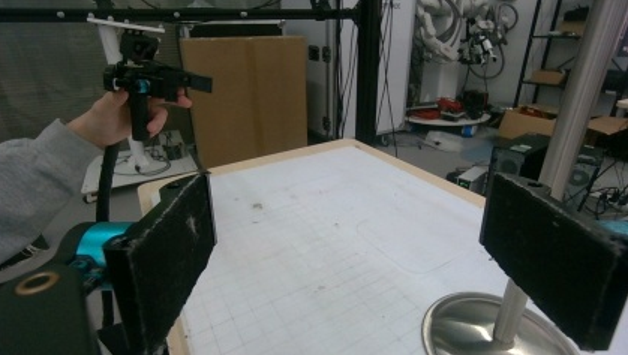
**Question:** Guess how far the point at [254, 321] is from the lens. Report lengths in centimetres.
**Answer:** 36.6 centimetres

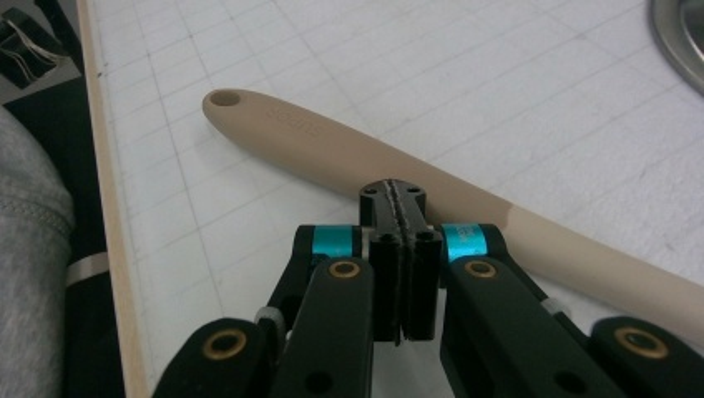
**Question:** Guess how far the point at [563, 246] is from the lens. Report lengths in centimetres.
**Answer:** 8.4 centimetres

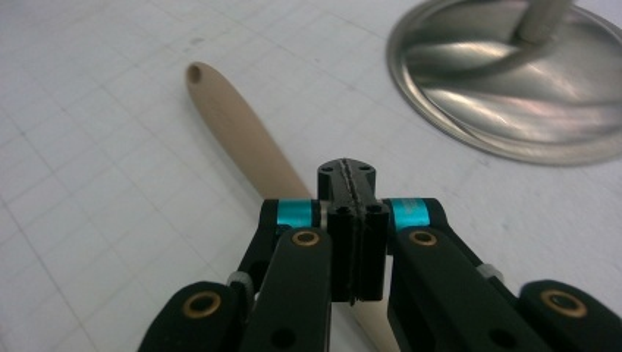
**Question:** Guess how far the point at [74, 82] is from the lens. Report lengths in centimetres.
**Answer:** 19.4 centimetres

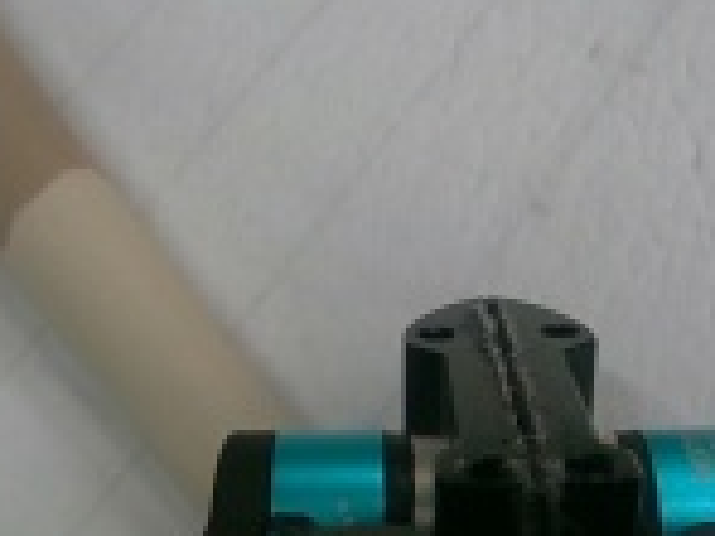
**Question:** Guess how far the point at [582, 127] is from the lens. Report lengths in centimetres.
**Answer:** 12.8 centimetres

